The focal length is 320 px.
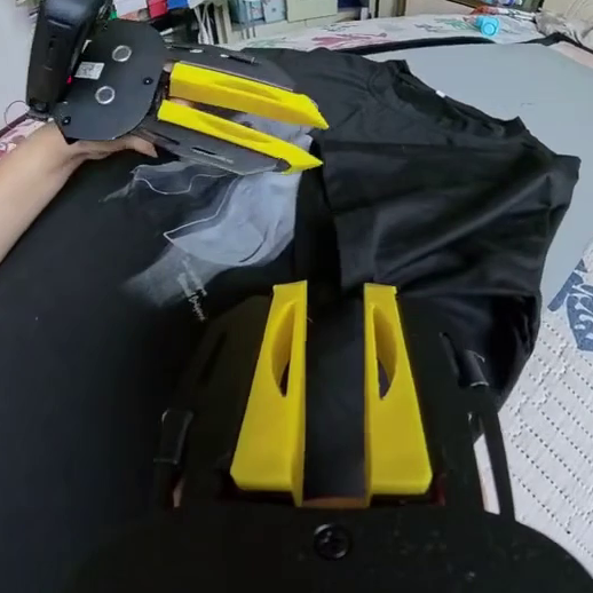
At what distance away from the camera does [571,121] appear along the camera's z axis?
591 millimetres

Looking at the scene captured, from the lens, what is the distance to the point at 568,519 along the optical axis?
207mm

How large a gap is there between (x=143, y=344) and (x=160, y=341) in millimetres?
22

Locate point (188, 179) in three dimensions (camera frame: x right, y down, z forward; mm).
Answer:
(-176, -185, 487)

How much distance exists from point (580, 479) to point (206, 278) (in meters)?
0.485

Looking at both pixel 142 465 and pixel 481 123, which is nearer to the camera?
pixel 142 465

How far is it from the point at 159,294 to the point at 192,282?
0.045 meters

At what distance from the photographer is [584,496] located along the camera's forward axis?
0.214m

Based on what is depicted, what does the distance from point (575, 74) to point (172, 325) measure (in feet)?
5.655

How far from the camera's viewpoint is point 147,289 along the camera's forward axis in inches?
15.08

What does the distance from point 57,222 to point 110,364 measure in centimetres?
31.7

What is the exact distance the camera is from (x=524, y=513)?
0.225 meters

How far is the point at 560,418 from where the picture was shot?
10.45 inches

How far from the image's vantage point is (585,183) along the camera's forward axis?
45.2 centimetres

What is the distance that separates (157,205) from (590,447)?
0.657m

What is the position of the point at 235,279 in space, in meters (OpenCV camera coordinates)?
(-0.071, -0.019, 0.370)

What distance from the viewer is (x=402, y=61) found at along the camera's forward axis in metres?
0.699

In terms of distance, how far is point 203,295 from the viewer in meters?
0.367

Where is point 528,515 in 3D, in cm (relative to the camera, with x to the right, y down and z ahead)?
(22.3, 22.0, 22.3)
